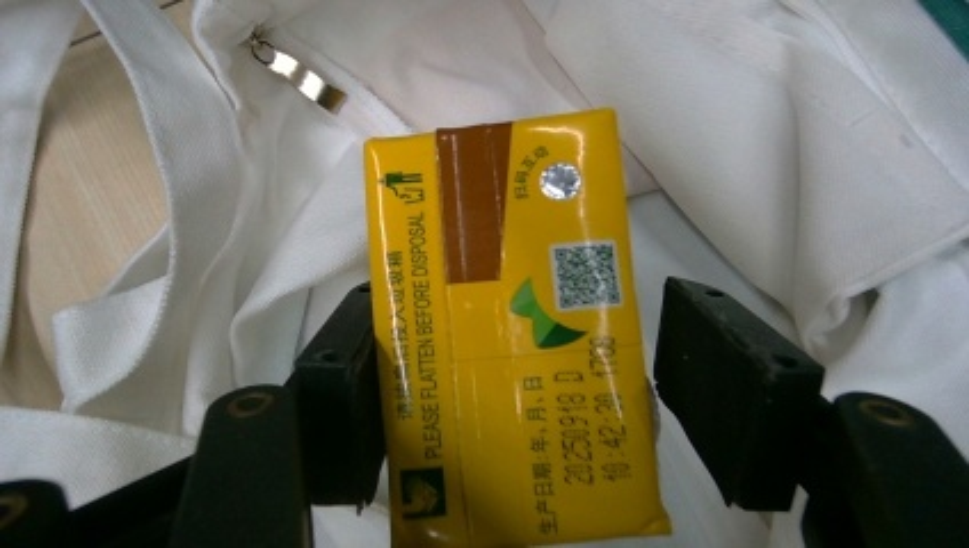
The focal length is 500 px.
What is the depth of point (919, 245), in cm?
12.5
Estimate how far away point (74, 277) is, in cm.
17.9
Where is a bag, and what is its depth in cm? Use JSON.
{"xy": [789, 101], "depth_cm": 15.2}
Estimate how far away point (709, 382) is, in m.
0.08
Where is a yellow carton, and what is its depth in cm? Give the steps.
Pixel: (519, 425)
Opposite edges: (380, 354), (639, 320)
Span in the image = sqrt((639 - 380)^2 + (354 - 320)^2) = 261 px
True span ≈ 3.7 cm
Depth = focal length * true span / span in the image = 500 * 3.7 / 261 = 7.1 cm
